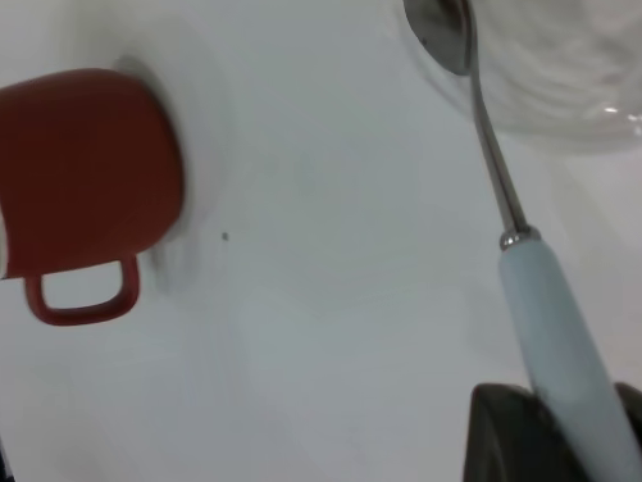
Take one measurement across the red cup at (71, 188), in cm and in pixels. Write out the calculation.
Real span ~ 12.6 cm
Endpoints: (40, 78), (108, 319)
Span in the image = sqrt((108 - 40)**2 + (319 - 78)**2) = 250 px
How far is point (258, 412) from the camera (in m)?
0.373
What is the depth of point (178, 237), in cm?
39.3
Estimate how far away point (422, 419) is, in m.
0.274
